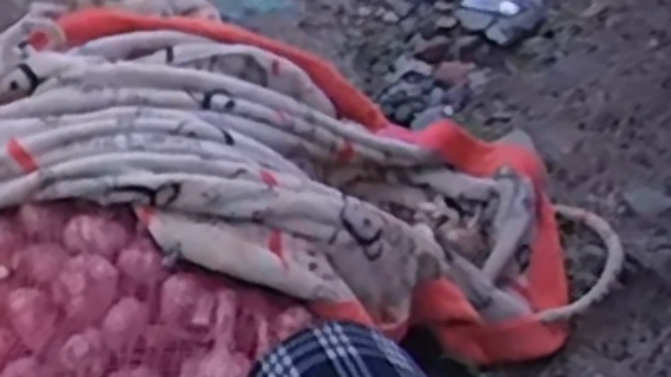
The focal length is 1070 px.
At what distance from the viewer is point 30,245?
3.250 ft

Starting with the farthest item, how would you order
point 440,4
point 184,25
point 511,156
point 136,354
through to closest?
point 440,4, point 511,156, point 184,25, point 136,354

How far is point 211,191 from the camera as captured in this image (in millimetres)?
978

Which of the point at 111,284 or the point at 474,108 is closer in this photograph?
the point at 111,284

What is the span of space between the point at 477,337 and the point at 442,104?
0.42 meters

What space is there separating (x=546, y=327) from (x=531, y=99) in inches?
15.47

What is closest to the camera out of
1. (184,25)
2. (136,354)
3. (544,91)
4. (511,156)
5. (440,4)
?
(136,354)

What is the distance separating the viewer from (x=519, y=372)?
1157 mm

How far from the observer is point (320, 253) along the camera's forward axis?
100.9 cm

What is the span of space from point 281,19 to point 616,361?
0.69 meters

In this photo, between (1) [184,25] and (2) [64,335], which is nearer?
(2) [64,335]

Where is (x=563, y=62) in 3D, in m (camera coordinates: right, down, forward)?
(0.312, -0.172, 1.489)

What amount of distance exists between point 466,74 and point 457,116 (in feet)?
0.27

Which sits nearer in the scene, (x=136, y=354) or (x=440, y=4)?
(x=136, y=354)

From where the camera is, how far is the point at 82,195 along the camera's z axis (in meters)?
0.98

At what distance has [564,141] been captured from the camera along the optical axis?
1.35m

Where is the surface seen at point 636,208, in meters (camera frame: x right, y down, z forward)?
(0.344, 0.023, 1.244)

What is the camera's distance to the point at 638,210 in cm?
124.2

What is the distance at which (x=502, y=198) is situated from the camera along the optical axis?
1.23 m

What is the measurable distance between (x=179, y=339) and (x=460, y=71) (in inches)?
28.17

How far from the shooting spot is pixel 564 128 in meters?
1.37

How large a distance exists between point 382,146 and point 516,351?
10.29 inches

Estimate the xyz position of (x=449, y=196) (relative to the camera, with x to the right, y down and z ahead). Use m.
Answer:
(0.129, 0.010, 1.231)
